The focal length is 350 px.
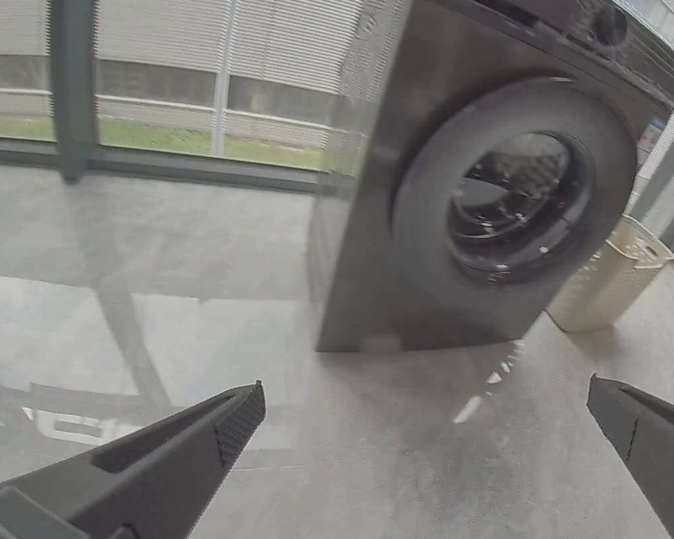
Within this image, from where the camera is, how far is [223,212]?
1103 millimetres

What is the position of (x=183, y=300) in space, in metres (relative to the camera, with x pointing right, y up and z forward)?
(-0.372, -0.080, 0.836)

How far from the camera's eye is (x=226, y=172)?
118.9 centimetres

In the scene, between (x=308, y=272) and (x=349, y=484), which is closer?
(x=349, y=484)

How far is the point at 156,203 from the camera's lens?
106.3cm

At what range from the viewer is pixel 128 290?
2.687 feet

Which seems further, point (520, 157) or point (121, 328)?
point (121, 328)

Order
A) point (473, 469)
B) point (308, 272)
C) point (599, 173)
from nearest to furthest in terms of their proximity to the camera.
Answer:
point (599, 173) < point (473, 469) < point (308, 272)

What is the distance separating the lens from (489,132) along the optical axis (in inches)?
16.64

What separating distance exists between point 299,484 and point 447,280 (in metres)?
0.47

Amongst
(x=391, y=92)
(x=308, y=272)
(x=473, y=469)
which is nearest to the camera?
(x=391, y=92)

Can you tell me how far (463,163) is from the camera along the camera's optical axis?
455mm

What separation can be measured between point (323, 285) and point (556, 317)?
0.81 m

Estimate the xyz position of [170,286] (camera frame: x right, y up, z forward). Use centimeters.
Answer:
(-41.6, -4.9, 85.8)

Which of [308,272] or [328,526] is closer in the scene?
[328,526]

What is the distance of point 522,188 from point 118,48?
4.085 ft

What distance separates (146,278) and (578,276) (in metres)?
1.21

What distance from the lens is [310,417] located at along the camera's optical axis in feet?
2.28

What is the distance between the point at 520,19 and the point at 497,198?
1.249 ft

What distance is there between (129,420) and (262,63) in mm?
1030

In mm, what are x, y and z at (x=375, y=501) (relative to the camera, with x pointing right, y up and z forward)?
(51, -430, 588)

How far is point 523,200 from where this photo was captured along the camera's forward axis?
65.0 cm

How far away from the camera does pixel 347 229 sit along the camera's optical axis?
546 mm
